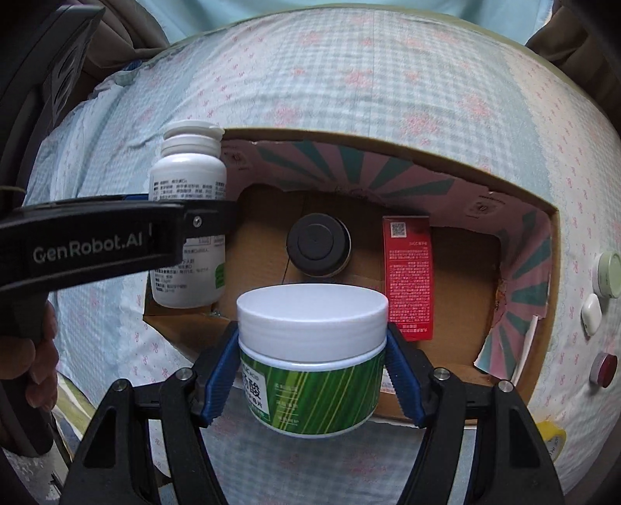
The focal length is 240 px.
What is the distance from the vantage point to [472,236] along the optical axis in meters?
0.198

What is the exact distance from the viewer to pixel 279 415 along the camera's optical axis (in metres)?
0.080

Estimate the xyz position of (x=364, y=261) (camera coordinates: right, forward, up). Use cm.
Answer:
(5.1, 22.1, 0.4)

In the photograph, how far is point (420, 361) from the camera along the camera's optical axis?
0.082 meters

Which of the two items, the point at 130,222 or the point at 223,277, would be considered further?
the point at 223,277

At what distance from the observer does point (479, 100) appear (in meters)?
0.205

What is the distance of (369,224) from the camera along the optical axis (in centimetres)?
22.1

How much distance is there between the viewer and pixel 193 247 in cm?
11.1

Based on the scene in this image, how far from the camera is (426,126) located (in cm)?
22.0

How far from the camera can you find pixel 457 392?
0.061 metres

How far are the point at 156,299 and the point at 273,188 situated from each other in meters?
0.169

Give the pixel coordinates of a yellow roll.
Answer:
(551,439)

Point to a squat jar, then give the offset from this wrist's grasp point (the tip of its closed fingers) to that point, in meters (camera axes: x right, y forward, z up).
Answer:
(311,350), offset (-0.001, -0.054, 0.009)

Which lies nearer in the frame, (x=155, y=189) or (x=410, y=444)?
(x=155, y=189)

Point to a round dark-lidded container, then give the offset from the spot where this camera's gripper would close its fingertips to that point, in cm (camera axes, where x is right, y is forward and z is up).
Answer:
(318,243), offset (0.5, 5.6, 5.4)

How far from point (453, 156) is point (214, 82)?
1.305 ft

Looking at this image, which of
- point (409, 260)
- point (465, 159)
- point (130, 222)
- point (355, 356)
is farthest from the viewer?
point (465, 159)

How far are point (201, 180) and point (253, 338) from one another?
83mm

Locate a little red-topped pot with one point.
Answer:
(604,369)

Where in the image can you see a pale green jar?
(607, 274)

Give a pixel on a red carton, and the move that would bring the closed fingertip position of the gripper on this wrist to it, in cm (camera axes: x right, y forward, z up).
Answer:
(408,276), offset (7.5, 4.6, 2.8)

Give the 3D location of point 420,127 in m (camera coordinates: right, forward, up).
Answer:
(0.128, 0.221, 0.161)

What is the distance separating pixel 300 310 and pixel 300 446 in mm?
225
